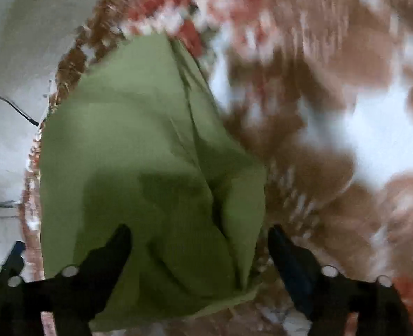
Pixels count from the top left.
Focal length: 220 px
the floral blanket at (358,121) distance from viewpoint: 0.143 m
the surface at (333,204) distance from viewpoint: 0.146 m
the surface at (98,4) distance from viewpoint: 0.380 m
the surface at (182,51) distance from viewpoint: 0.269 m
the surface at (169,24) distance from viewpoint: 0.319 m
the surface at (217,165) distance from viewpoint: 0.199 m
